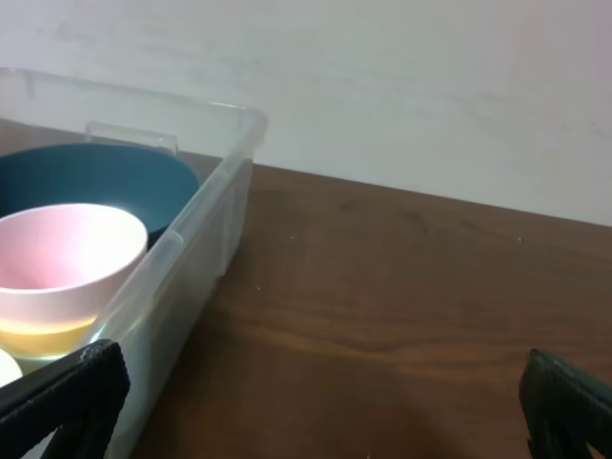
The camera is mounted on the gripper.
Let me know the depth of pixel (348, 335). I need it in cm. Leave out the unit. 34.5
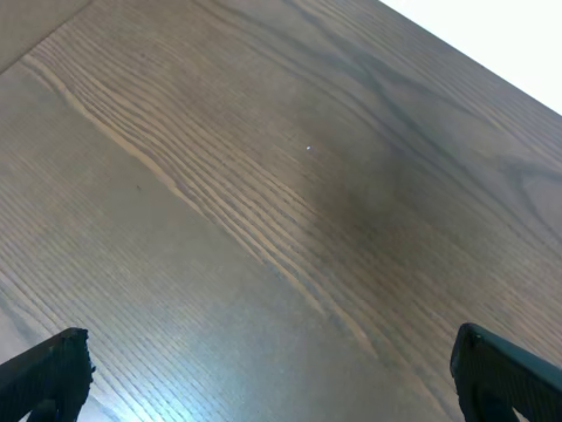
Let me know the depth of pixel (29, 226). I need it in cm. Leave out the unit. 37.2
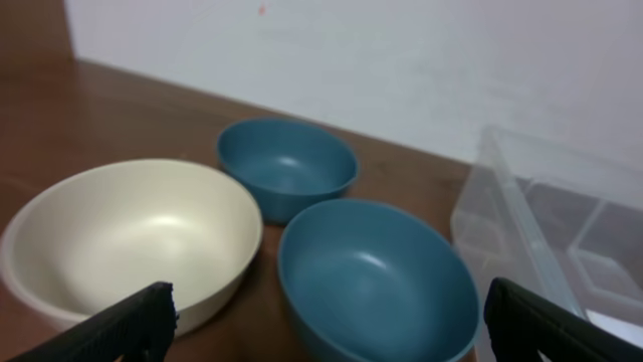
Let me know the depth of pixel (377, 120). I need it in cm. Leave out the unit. 60.1
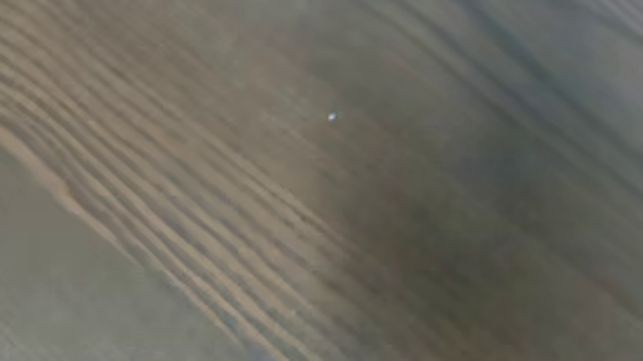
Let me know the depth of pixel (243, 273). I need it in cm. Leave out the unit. 38.7
